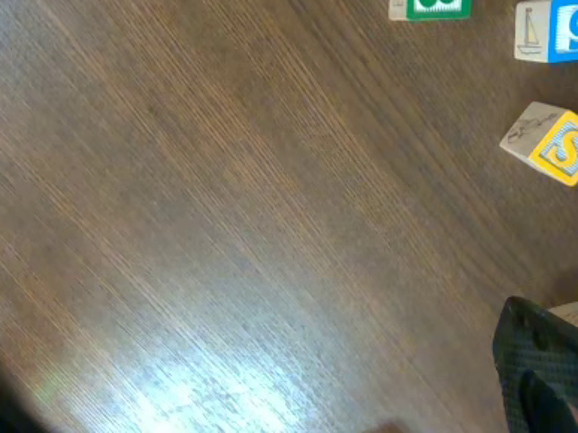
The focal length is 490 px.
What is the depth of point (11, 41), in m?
0.273
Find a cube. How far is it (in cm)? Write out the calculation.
Position in the image: (559, 144)
Edge pixels: (537, 169), (575, 113)
Size in pixels = √((575 − 537)² + (169 − 113)²) = 68 px
Physical size ≈ 3.2 cm
Depth = focal length × physical size / size in pixels = 490 × 3.2 / 68 = 23.1 cm
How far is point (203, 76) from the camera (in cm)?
27.4
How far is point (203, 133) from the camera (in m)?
0.283
